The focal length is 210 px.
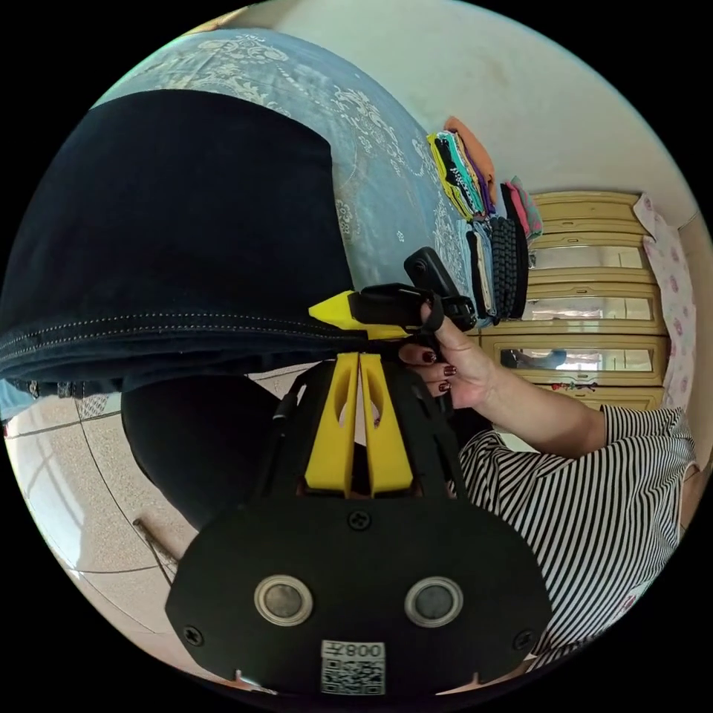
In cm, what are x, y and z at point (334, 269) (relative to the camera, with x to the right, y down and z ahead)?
(-4.0, -13.4, 28.5)

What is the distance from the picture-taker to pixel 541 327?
1.604m

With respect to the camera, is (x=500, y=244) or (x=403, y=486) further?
(x=500, y=244)

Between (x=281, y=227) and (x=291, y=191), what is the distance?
0.228ft

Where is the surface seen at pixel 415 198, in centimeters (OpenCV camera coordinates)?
(18.0, -54.6, 55.5)

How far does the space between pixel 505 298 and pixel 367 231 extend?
0.898m

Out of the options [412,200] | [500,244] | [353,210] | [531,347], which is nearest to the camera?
[353,210]

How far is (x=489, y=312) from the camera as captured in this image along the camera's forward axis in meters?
0.970

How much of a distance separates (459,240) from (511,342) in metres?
1.472

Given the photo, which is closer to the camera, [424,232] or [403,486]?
[403,486]

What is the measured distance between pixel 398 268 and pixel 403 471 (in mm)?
446

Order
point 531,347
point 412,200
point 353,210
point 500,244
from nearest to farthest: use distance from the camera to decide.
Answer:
point 353,210 < point 412,200 < point 500,244 < point 531,347

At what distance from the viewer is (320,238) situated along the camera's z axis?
0.264 metres

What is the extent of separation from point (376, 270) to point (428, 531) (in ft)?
1.308

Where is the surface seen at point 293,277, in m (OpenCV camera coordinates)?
(-0.084, -0.104, 0.236)

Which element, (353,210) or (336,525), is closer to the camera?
(336,525)

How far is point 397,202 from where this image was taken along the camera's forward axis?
46.5 cm

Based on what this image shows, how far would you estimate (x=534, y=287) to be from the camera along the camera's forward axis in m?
1.442

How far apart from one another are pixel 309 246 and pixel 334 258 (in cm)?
4.5

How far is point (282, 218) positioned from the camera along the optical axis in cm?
21.9

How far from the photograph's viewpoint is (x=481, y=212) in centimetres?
106.3

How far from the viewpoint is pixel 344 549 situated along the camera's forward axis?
0.040m

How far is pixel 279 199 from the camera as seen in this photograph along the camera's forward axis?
0.212 m
